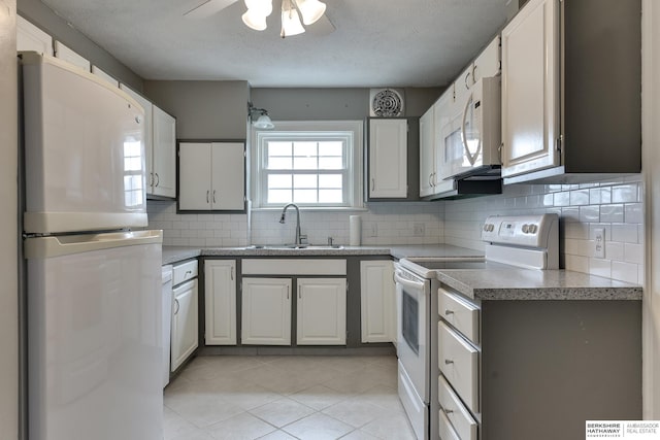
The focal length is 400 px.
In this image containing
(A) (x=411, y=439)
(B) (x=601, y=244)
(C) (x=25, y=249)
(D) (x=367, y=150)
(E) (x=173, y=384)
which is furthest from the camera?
(D) (x=367, y=150)

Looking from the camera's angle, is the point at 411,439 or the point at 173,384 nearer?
the point at 411,439

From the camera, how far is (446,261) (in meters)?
2.36

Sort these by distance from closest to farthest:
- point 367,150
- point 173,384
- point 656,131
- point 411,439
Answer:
point 656,131 → point 411,439 → point 173,384 → point 367,150

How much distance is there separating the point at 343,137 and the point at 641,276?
2921 mm

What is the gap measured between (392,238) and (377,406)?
1744mm

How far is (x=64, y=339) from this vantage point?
3.56 ft

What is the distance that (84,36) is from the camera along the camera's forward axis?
2762mm

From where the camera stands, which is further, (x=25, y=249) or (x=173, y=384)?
(x=173, y=384)

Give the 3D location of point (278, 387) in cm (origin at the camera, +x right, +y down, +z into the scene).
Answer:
(-34, 113, 271)

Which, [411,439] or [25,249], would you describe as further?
[411,439]

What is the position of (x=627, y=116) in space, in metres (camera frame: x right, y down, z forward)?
(1.03, -0.36, 1.40)

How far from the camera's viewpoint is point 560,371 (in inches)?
54.4

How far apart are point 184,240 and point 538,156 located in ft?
10.1

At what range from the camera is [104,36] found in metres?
2.78

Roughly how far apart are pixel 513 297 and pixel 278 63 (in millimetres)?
2629

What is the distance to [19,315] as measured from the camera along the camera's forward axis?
102cm

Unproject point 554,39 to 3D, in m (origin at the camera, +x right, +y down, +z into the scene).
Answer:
(0.79, -0.64, 1.43)

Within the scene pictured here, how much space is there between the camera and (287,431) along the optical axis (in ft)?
7.11

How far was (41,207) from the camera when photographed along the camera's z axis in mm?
1043

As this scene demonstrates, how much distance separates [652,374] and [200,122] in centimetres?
352

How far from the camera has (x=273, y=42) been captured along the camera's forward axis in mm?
2871

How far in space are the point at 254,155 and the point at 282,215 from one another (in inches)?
25.7
